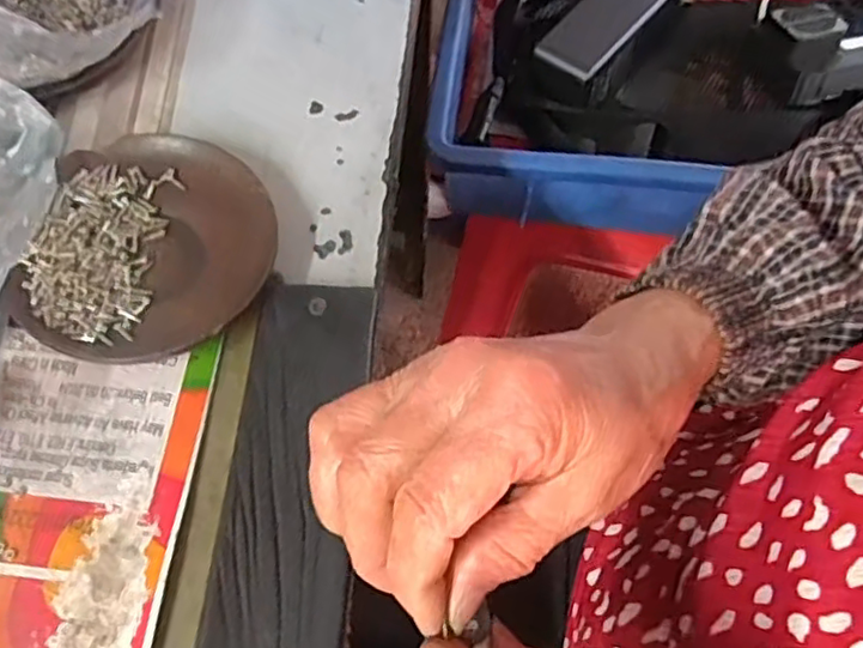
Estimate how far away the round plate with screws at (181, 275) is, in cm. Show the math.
Edges: (11, 273), (271, 271)
Real size: about 11.3 cm
Apparent size = sqrt((271 - 11)^2 + (273 - 271)^2) = 260 px
Focal length: about 740 px
Distance from the camera = focal length * real size / apparent size = 740 * 11.3 / 260 = 32.2 cm
